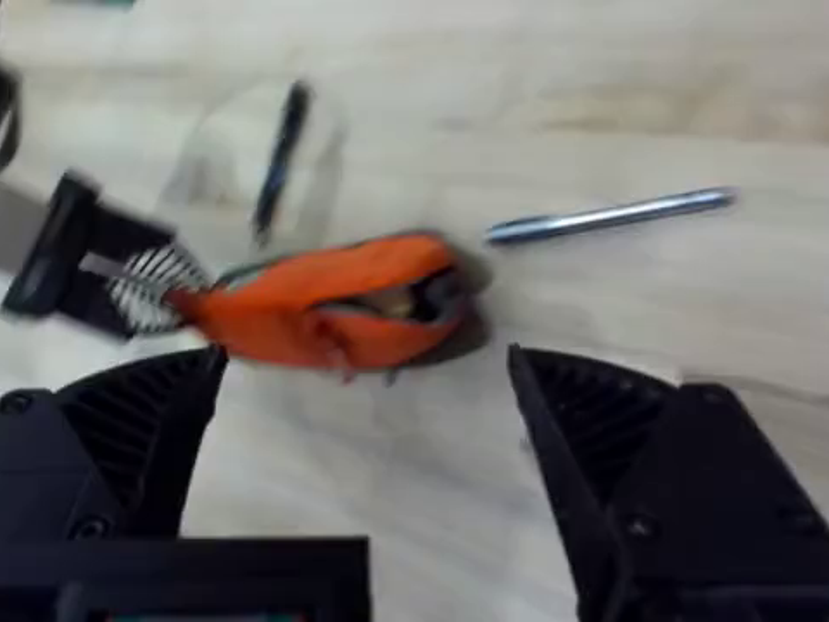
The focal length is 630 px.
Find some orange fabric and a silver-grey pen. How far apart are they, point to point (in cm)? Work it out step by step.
Orange fabric: at (259, 318), depth ≈ 41.2 cm
Silver-grey pen: at (536, 227), depth ≈ 40.5 cm
Gap in the image plane ≈ 18.8 cm
Depth gap = 41.2 - 40.5 = 0.7 cm
Total distance = √(gap in the image plane² + depth gap²) = √(18.8² + 0.7²) = 18.8 cm
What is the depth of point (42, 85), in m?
0.747
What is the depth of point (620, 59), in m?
0.399
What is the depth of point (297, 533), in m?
0.480
